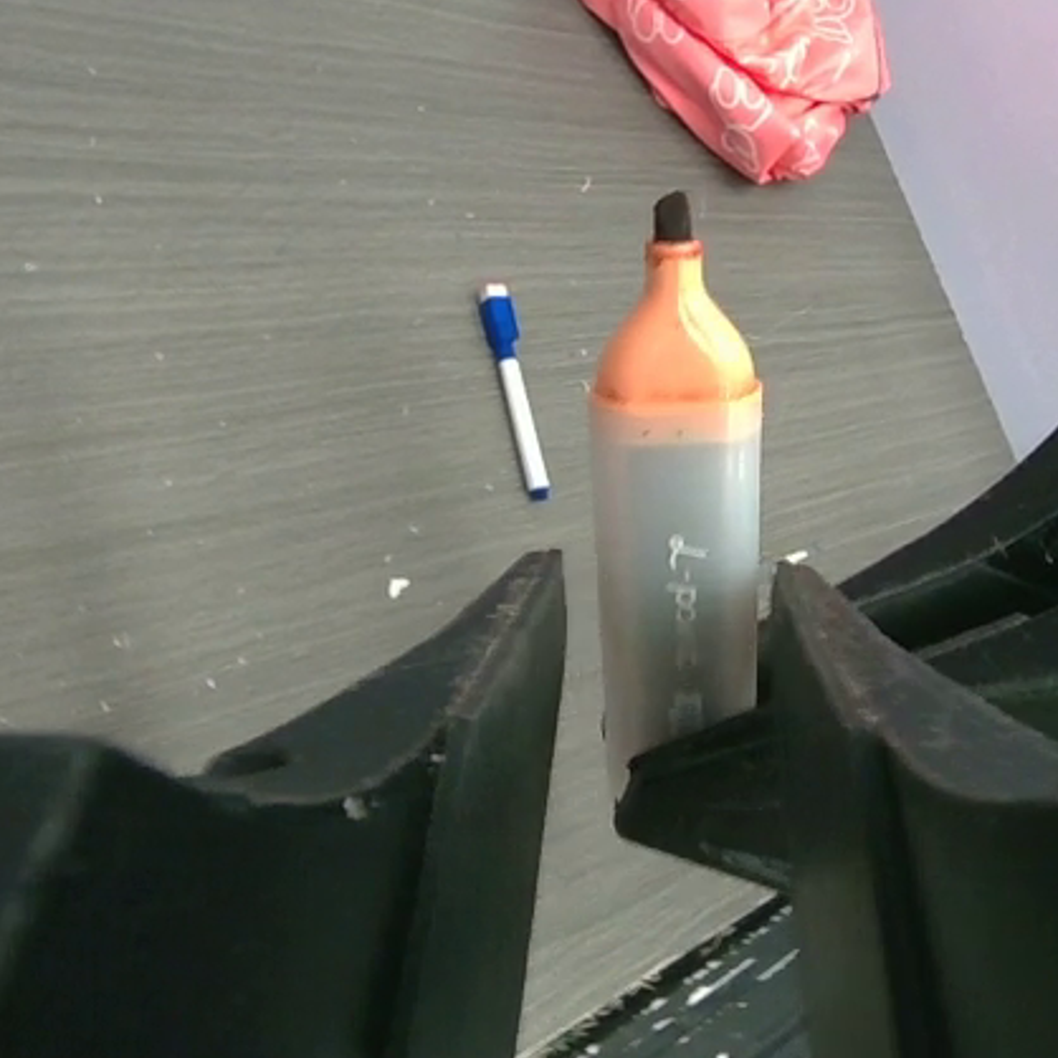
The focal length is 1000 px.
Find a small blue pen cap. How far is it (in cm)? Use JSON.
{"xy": [494, 304], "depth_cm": 48.5}
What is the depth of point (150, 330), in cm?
39.0
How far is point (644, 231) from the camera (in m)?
0.590
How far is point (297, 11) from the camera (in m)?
0.490
